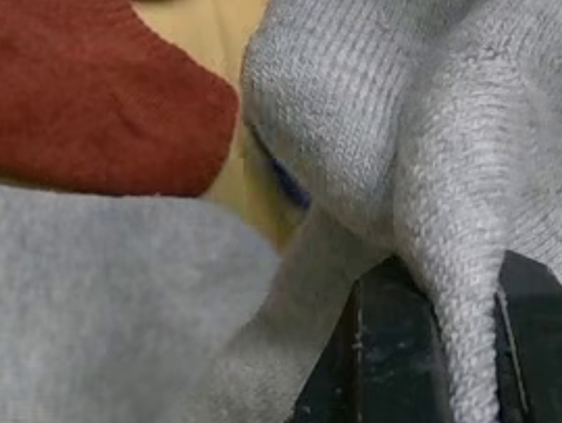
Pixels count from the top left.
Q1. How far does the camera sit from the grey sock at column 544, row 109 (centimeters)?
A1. 9.6cm

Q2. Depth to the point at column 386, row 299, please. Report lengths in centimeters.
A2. 7.9cm

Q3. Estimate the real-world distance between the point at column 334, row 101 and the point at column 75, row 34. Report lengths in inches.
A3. 8.9in

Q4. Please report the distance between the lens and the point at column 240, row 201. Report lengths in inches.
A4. 12.0in

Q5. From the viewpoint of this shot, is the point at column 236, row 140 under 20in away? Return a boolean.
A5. True

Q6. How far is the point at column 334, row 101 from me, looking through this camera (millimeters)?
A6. 103mm

